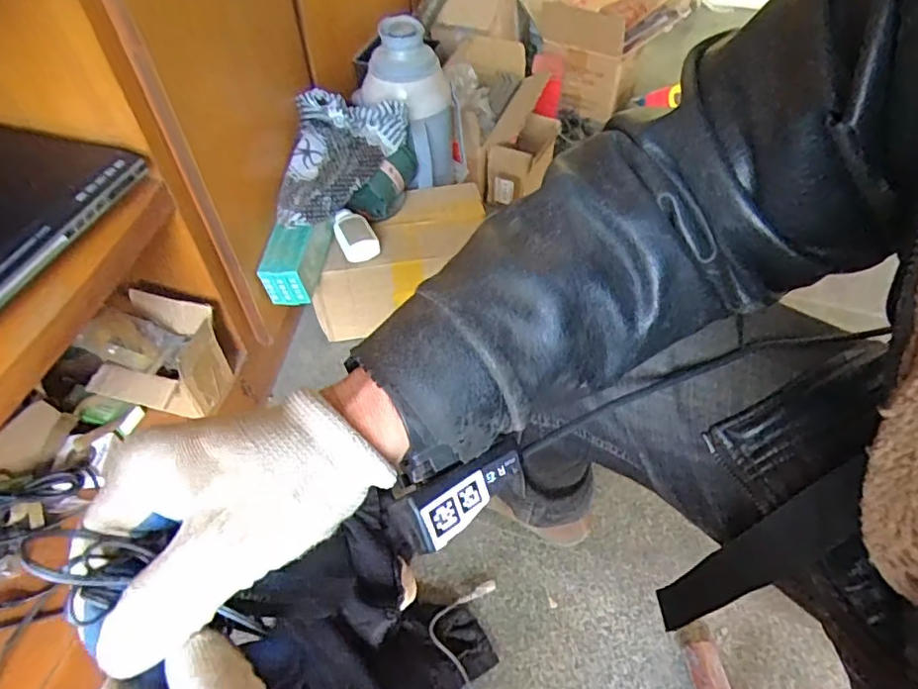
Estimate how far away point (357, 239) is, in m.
0.887
